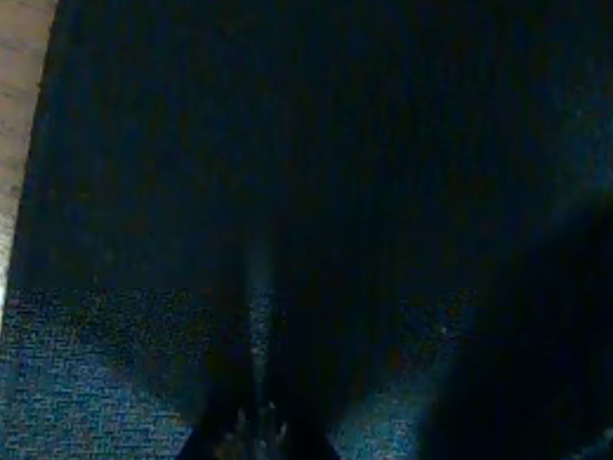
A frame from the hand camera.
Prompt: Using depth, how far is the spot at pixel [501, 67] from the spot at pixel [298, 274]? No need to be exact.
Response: The spot at pixel [501, 67] and the spot at pixel [298, 274] are 3 cm apart.

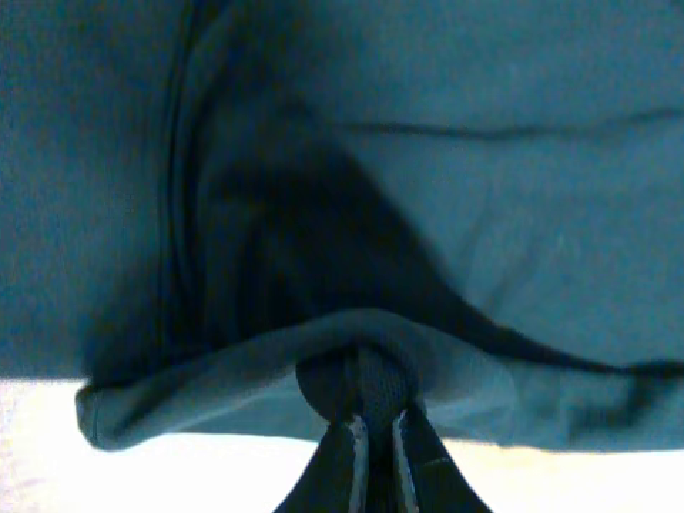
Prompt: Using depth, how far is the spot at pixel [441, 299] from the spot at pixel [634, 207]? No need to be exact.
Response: The spot at pixel [441, 299] and the spot at pixel [634, 207] are 14 cm apart.

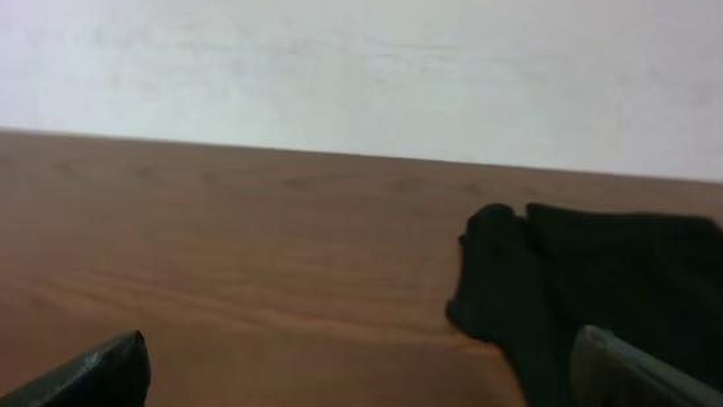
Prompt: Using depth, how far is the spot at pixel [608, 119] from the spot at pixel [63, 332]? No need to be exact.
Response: The spot at pixel [608, 119] and the spot at pixel [63, 332] are 62 cm apart.

